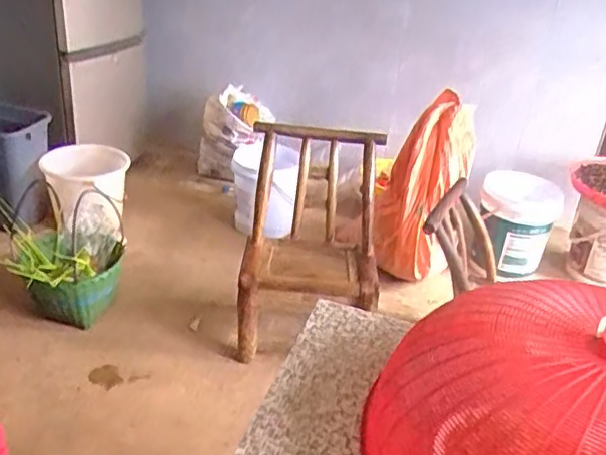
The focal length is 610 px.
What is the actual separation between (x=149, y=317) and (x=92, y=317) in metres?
0.175

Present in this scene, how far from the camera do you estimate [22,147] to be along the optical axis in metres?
2.073

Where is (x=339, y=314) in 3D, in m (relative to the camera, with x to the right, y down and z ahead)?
(0.063, 0.151, 1.065)

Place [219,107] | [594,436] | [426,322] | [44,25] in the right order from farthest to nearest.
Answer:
1. [219,107]
2. [44,25]
3. [426,322]
4. [594,436]

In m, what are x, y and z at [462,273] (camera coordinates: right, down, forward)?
(0.431, 0.123, 1.655)

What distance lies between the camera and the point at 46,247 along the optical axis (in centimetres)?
185.4

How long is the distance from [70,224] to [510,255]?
1504 millimetres

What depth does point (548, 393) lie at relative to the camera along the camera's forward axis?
694 mm

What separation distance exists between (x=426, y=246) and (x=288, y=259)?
1.642ft

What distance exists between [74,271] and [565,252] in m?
1.827

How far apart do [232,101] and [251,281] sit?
96.3 cm

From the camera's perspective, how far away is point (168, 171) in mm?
2618

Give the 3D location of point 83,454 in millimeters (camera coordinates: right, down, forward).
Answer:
(-546, 564, 1522)

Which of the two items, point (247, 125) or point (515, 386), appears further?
point (247, 125)

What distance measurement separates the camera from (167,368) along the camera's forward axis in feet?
5.662

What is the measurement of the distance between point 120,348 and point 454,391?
4.260 ft

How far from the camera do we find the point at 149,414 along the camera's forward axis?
1.605m

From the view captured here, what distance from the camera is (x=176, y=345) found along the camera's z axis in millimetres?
1792

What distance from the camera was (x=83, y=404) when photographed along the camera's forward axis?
1.646 meters

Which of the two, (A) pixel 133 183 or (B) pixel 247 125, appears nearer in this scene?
(B) pixel 247 125

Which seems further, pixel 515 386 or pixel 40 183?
pixel 40 183

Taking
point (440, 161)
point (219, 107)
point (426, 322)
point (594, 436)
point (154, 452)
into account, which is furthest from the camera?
point (219, 107)

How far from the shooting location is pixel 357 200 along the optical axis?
2.255 meters
